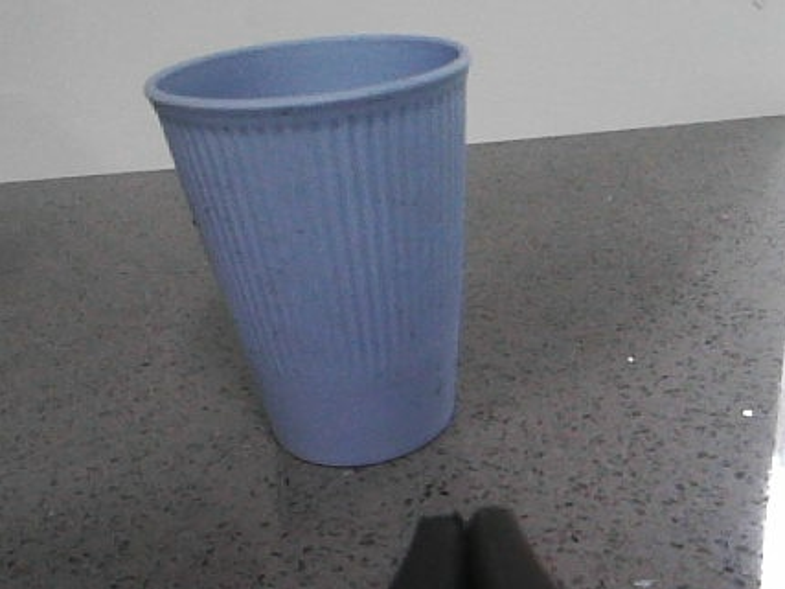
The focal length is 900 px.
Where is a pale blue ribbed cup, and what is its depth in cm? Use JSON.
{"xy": [331, 243], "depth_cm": 21.8}
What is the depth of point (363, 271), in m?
0.224
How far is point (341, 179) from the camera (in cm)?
21.0
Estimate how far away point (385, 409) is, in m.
0.249
